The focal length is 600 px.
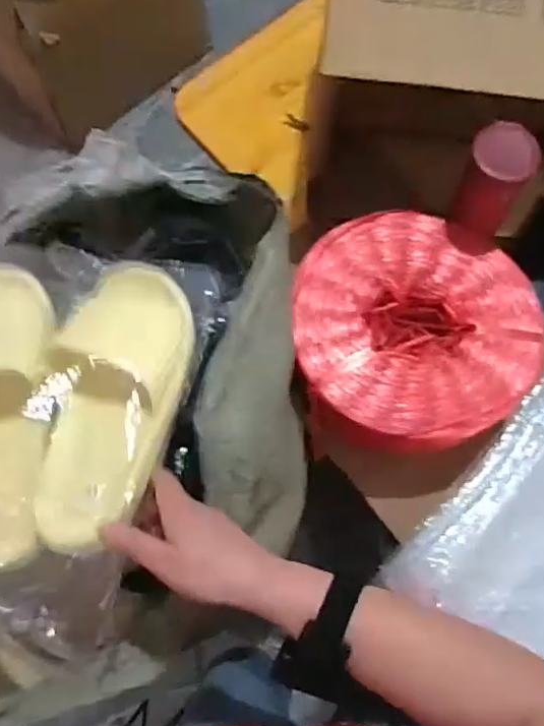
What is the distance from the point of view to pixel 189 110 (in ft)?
3.200

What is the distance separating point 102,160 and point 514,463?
0.612 m

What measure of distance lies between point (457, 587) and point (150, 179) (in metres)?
0.591

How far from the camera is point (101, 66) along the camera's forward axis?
1.562 metres

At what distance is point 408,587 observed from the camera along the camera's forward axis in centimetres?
67.9

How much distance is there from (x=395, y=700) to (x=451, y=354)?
397mm

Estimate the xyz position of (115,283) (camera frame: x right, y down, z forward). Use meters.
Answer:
(-0.144, -0.068, 0.590)

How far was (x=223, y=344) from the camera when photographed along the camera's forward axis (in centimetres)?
56.5

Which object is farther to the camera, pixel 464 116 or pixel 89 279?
pixel 464 116

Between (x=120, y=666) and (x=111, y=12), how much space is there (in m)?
1.454

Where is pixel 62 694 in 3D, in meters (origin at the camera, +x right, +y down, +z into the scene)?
(-0.182, 0.292, 0.497)

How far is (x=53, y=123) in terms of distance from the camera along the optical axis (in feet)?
5.704

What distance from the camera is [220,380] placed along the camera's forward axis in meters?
0.551

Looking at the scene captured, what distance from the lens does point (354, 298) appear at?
700 millimetres

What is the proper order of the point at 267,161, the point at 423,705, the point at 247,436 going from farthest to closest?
the point at 267,161, the point at 247,436, the point at 423,705

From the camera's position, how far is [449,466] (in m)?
0.781

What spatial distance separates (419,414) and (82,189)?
0.459 meters

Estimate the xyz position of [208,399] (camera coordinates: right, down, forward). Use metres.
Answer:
(-0.054, 0.037, 0.540)

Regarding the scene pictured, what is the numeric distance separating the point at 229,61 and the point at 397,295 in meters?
0.527

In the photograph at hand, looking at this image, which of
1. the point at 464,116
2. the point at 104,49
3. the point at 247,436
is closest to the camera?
the point at 247,436

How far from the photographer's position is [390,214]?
76.1 centimetres

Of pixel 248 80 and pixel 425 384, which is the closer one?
pixel 425 384

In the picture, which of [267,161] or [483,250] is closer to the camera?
[483,250]
